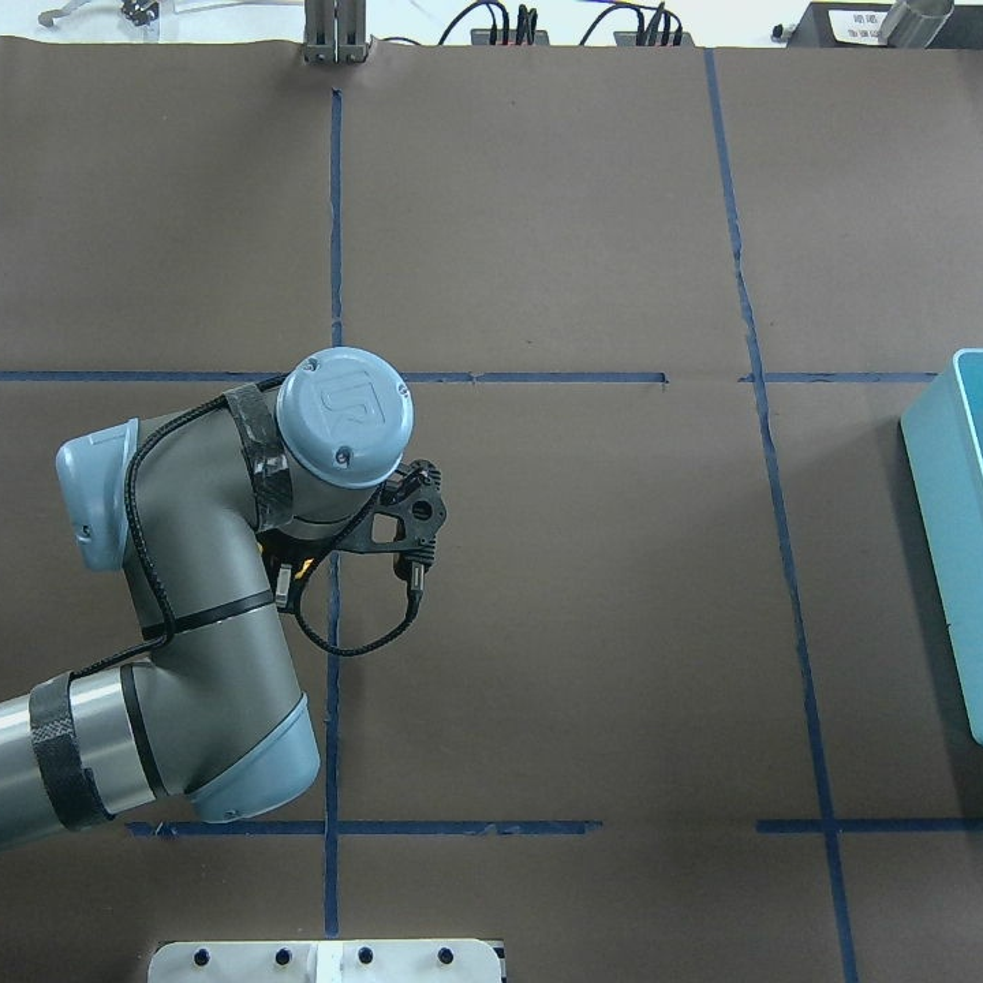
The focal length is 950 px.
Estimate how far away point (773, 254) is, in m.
0.947
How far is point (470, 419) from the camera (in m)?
0.890
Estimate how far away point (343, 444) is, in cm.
50.9
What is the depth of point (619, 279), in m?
0.938
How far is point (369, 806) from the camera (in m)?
0.762
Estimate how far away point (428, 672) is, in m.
0.799
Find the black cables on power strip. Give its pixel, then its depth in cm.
(666, 30), 113.2 cm
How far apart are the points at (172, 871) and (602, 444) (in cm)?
52.0
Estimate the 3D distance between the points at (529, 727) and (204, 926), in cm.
29.9
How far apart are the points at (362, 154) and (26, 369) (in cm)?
40.3
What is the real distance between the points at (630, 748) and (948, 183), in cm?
68.2
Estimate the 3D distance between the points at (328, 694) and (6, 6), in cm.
96.7
